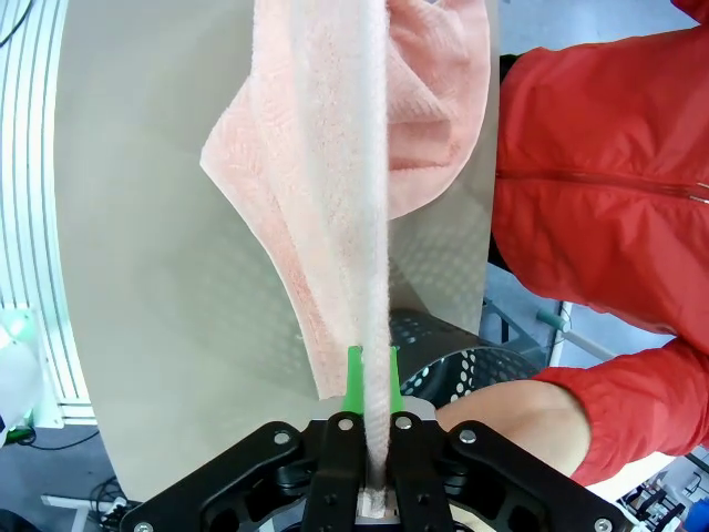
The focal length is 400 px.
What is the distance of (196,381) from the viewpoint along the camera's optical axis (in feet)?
1.657

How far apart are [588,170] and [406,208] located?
0.237 m

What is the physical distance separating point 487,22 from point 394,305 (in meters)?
0.439

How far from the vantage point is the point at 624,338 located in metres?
2.145

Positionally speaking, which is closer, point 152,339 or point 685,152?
point 685,152

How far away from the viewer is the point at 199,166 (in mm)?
438

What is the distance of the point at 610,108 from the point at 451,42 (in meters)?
0.211

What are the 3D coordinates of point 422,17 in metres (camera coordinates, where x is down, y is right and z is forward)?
(-0.295, 0.077, 0.393)

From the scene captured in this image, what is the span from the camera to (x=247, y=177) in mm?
400

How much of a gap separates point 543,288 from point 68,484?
2150 mm

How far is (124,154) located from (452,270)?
46.9 cm

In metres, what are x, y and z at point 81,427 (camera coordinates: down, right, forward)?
(0.673, -1.195, 1.358)

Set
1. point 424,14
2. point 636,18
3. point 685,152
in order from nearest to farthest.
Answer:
point 685,152 < point 424,14 < point 636,18

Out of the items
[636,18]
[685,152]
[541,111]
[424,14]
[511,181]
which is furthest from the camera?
[636,18]

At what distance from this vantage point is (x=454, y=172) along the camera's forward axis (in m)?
0.495

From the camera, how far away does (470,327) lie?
0.612m

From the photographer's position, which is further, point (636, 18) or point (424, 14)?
point (636, 18)

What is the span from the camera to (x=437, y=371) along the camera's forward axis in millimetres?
608

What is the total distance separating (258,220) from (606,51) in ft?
1.568

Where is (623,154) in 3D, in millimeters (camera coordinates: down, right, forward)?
(-128, 291, 355)

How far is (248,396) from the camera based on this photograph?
0.533 metres

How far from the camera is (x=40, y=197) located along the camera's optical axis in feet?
1.608

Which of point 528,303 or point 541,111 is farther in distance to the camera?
point 528,303
